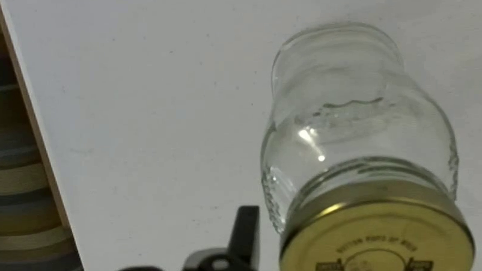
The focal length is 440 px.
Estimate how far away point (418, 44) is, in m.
0.29
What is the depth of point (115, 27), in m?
0.28
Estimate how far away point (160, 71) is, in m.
0.29
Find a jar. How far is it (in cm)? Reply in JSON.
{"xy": [361, 158], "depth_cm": 18.1}
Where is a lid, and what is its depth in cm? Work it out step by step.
Position in the image: (377, 256)
Edges: (280, 257), (472, 241)
Apparent span = √((472 - 280)² + (257 - 241)²) = 193 px
True span ≈ 7.2 cm
Depth = focal length × true span / apparent span = 440 × 7.2 / 193 = 16.4 cm
